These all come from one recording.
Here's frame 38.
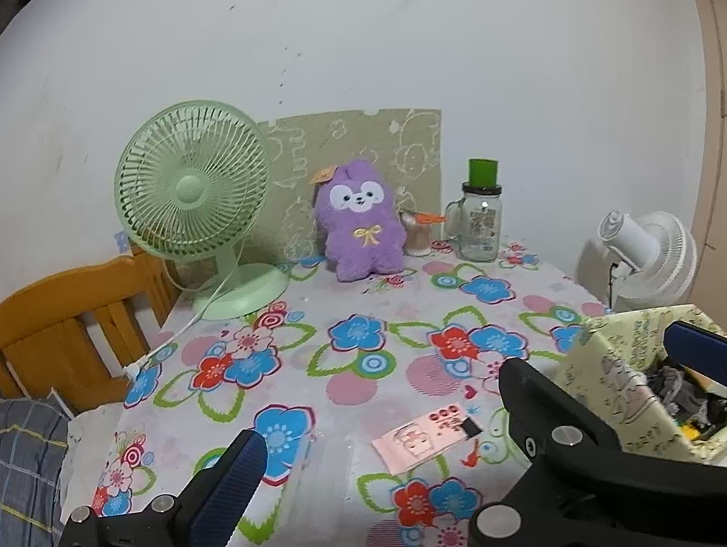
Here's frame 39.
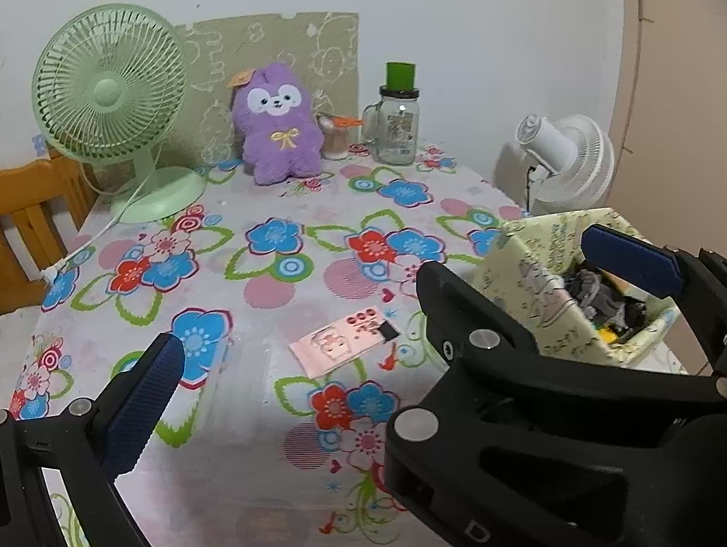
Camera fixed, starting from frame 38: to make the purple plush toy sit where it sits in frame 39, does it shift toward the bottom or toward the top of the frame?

toward the top

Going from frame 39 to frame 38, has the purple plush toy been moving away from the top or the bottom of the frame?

the top

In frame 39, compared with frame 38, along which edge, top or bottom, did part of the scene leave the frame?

top

